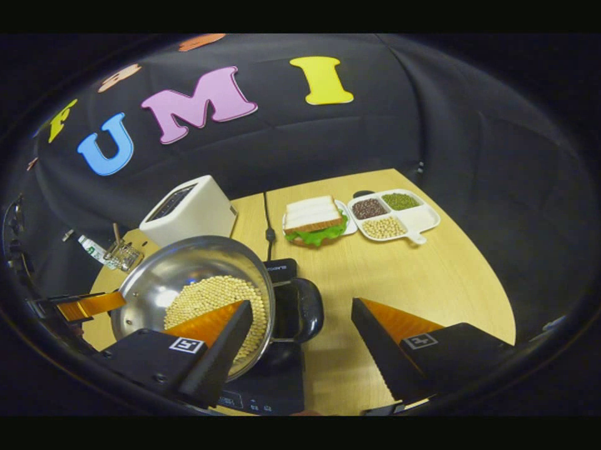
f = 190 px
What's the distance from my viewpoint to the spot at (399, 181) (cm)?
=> 43.8
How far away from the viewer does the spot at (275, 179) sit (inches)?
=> 27.2
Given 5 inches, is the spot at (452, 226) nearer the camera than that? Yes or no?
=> no
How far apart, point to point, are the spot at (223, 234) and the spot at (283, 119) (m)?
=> 0.468
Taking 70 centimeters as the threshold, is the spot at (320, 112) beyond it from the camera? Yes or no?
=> no
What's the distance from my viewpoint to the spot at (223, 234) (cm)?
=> 38.6
